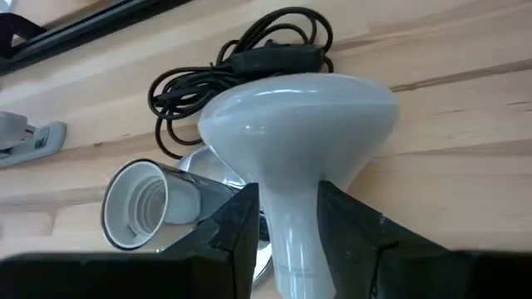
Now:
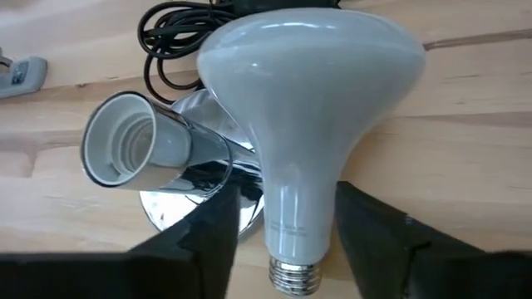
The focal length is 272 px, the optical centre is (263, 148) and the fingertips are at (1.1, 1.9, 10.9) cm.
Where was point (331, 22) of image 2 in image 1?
[314, 87]
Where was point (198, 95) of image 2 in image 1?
[203, 149]
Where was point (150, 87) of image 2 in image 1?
[160, 144]
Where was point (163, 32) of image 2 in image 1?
[170, 96]
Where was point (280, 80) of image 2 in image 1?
[272, 138]
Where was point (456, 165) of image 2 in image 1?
[454, 197]
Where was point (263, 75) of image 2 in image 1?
[256, 134]
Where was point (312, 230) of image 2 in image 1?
[318, 271]
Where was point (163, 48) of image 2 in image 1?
[171, 109]
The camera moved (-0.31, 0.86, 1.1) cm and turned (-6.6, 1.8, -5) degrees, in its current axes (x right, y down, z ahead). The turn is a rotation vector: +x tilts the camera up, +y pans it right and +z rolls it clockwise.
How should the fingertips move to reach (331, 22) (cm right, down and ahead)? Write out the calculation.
In image 1: (314, 87)
Lens distortion: small
Corrected for the turn = (314, 87) rotated by (6.6, -1.8, 5) degrees = (313, 58)
Disparity in y = 58 - 22 = 36 px
Pixels from centre = 58 - 148 = -90 px
Depth = (focal length * move down - pixels from centre * move ahead) / disparity = (272 * 0.86 - (-90) * 1.1) / 36 = (233.92 - (-99)) / 36 = 332.92 / 36 = 9.2 cm
Right of the camera = (x - centre x) * depth / focal length = (331 - 263) * 9.2 / 272 = 2.3 cm
Down from the camera = (y - centre y) * depth / focal length = (22 - 148) * 9.2 / 272 = -4.3 cm
From the fingertips = (right, down, depth) - fingertips = (2.3, -4.3, 9.2) - (1.1, 1.9, 10.9) = (1.2, -6.2, -1.7) cm
Is that point where the fingertips would close? no
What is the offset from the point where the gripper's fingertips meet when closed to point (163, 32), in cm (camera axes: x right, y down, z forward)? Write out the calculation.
In image 1: (170, 96)
Lens distortion: small
Corrected for the turn = (170, 96) rotated by (6.6, -1.8, 5) degrees = (164, 53)
Disparity in y = 53 - 32 = 21 px
Pixels from centre = 53 - 148 = -95 px
Depth = (focal length * move down - pixels from centre * move ahead) / disparity = (272 * 0.86 - (-95) * 1.1) / 21 = (233.92 - (-104.5)) / 21 = 338.42 / 21 = 16.1 cm
Right of the camera = (x - centre x) * depth / focal length = (163 - 263) * 16.1 / 272 = -5.9 cm
Down from the camera = (y - centre y) * depth / focal length = (32 - 148) * 16.1 / 272 = -6.9 cm
From the fingertips = (right, down, depth) - fingertips = (-5.9, -6.9, 16.1) - (1.1, 1.9, 10.9) = (-7.0, -8.8, 5.2) cm
Is that point where the fingertips would close? no
